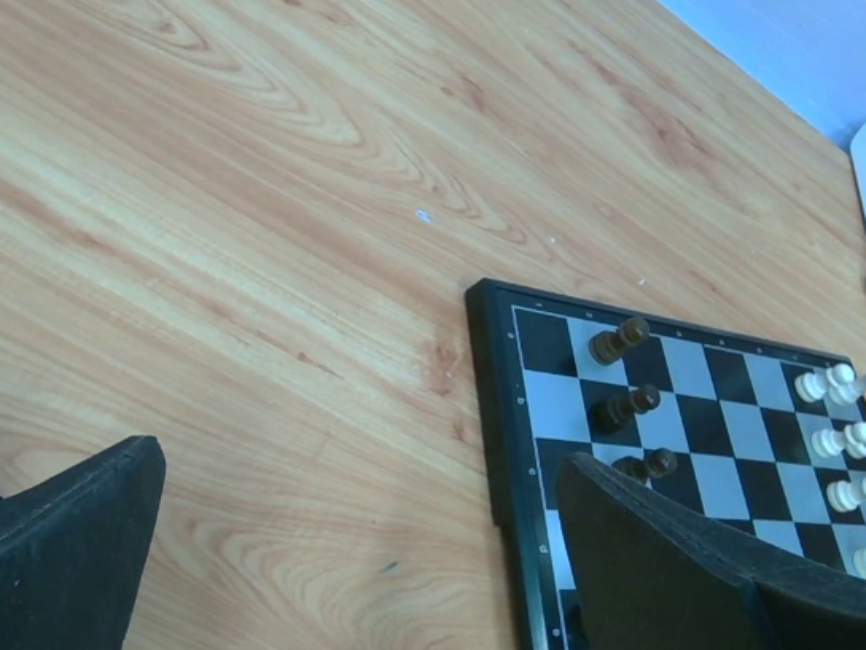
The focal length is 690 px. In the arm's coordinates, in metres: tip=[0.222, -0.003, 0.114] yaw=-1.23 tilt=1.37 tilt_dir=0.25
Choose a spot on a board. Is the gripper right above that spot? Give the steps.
Board: at (693, 418)
Going straight down, the gripper lands at: (228, 558)
Error right in the picture ≈ 0.224 m
Error up in the picture ≈ 0.089 m
Picture right, in the arm's axes = (cos(yaw), sin(yaw)) = (cos(-1.23), sin(-1.23)) = (0.334, -0.942)
Picture up, in the arm's axes = (-sin(yaw), cos(yaw)) = (0.942, 0.334)
Move = error right × picture right + error up × picture up = 0.224 × (0.334, -0.942) + 0.089 × (0.942, 0.334) = (0.159, -0.181) m
Goal = tip + move = (0.222, -0.003) + (0.159, -0.181) = (0.381, -0.184) m
Distance to move = √(0.159² + (-0.181)²) = 0.241 m
Lined up (within 0.02 m)? 0.241 ≥ 0.02, so no
